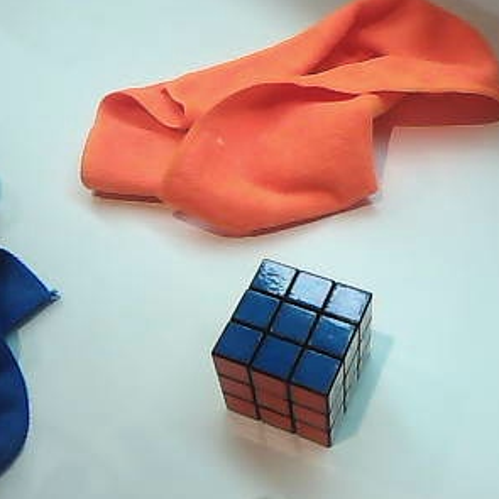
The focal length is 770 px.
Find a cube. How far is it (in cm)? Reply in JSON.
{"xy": [291, 350], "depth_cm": 34.5}
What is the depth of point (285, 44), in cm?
53.5
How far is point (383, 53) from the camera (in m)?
0.528
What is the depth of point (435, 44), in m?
0.519
